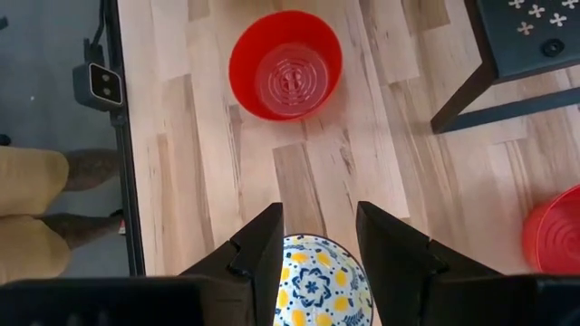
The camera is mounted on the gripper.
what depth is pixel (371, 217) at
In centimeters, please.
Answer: 8.9 centimeters.
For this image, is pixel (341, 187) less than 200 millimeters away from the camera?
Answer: No.
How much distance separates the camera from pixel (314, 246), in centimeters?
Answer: 29.0 centimeters.
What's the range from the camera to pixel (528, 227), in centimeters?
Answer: 27.3 centimeters.
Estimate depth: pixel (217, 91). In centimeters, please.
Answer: 36.5 centimeters.
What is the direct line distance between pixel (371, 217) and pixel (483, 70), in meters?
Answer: 0.143 meters.
